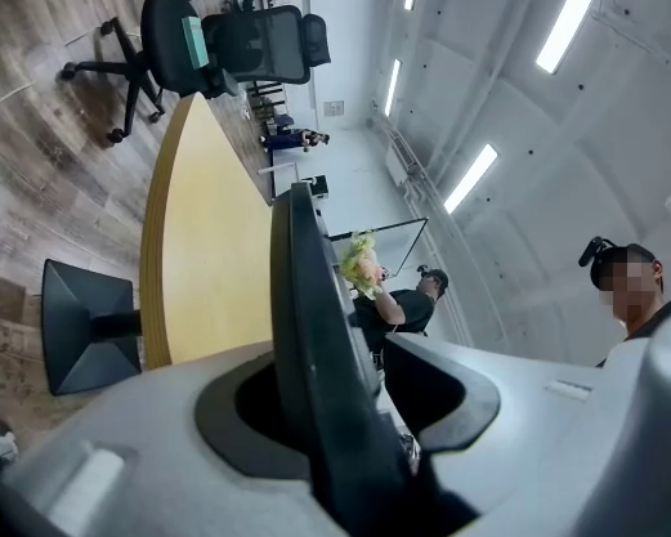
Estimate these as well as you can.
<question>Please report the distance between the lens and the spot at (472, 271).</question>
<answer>119.4 in</answer>
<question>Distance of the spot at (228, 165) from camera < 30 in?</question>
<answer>yep</answer>
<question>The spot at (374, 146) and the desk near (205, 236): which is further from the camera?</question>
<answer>the spot at (374, 146)</answer>
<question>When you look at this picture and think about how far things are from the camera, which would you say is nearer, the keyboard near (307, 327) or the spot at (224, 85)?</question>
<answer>the keyboard near (307, 327)</answer>
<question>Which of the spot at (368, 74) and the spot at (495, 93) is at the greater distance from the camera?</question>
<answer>the spot at (368, 74)</answer>
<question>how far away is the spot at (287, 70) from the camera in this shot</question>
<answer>30.6 in</answer>
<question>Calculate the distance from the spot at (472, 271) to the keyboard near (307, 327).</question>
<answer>151.5 in</answer>
